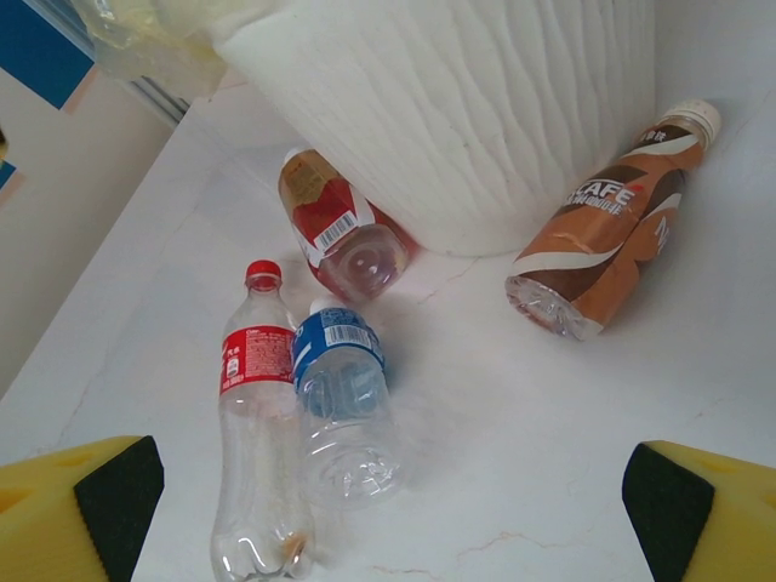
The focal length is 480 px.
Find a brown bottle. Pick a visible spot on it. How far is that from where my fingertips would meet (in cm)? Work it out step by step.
Where the fingertips would meet: pixel (392, 461), depth ~ 9.4 cm
Brown bottle: pixel (577, 272), depth ~ 23.9 cm
Ahead = object depth - fingertip depth = 23.9 - 9.4 = 14.5 cm
Right of the fingertips ~ 9.5 cm
Down from the fingertips ~ -4.3 cm
Distance = sqrt(ahead**2 + right**2 + down**2) = sqrt(14.5**2 + 9.5**2 + (-4.3)**2) = 17.9 cm
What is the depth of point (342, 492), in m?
0.27
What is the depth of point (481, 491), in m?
0.27
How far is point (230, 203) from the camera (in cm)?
57.0
